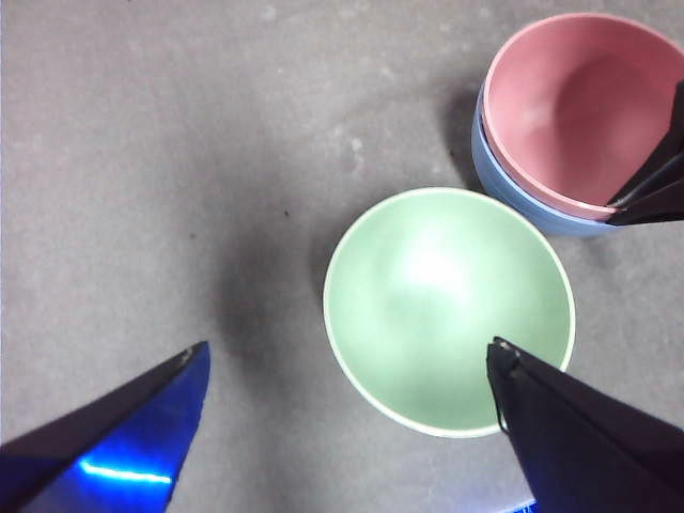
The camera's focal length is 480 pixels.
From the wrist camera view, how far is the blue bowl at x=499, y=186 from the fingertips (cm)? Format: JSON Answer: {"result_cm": 22.9}
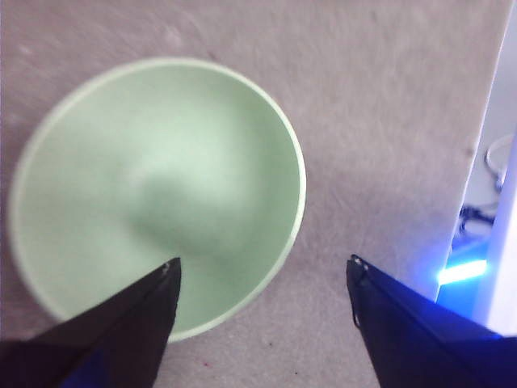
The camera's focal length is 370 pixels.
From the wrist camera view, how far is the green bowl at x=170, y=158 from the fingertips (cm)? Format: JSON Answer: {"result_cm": 17.7}
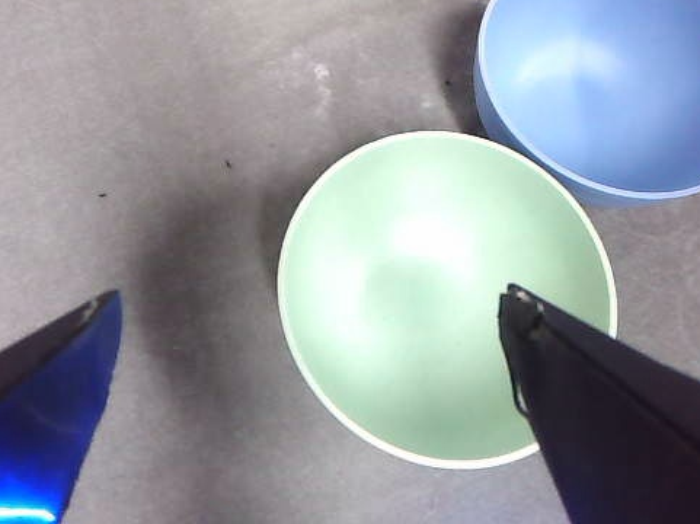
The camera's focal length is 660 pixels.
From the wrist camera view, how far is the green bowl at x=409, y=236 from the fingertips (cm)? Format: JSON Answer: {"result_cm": 24.6}
